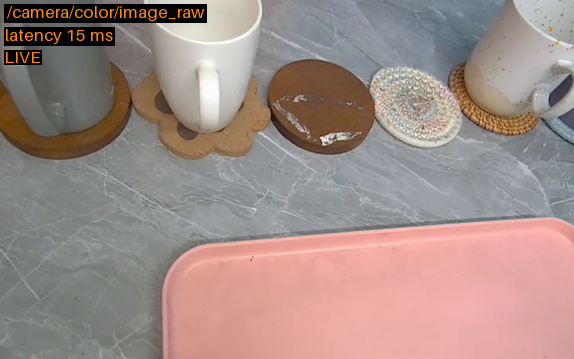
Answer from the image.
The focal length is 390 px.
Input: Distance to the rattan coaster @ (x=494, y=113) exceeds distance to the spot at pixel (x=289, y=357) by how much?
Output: 0.170 m
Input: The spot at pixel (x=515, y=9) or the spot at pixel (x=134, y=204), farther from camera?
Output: The spot at pixel (x=515, y=9)
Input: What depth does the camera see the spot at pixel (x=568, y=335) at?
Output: 0.315 m
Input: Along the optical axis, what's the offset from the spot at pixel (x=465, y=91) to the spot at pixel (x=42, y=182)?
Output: -0.148 m
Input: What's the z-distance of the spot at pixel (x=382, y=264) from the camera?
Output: 0.318 m
